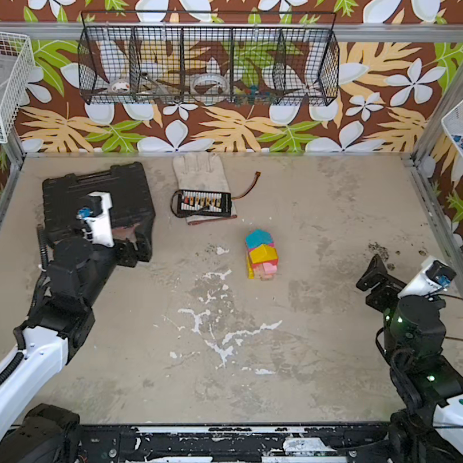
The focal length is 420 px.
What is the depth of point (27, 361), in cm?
52.6
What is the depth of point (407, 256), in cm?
102.9
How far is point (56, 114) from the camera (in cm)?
114.8
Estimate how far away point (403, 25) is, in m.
0.951
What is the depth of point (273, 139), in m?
1.235
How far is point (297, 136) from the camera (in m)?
1.214
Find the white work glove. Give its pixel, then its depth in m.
(196, 171), 1.171 m
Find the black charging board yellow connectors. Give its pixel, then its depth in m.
(183, 202), 1.078 m
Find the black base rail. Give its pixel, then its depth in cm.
(236, 450), 76.4 cm
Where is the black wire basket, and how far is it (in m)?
(134, 58), 0.984 m
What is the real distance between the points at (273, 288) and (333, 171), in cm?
41.7
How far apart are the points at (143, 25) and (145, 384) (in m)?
0.763
